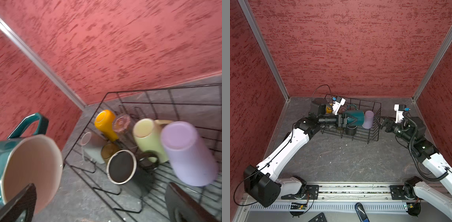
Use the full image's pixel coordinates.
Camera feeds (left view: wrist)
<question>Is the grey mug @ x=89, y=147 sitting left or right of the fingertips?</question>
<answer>left</answer>
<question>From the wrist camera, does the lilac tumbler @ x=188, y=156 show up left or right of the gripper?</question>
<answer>right</answer>
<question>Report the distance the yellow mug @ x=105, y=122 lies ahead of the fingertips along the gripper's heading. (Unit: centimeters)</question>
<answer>35.0</answer>
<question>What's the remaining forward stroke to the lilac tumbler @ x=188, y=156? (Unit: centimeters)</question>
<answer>11.7</answer>
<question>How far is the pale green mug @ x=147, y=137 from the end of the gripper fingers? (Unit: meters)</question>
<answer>0.251</answer>
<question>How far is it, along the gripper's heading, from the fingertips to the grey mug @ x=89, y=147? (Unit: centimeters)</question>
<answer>29.4</answer>
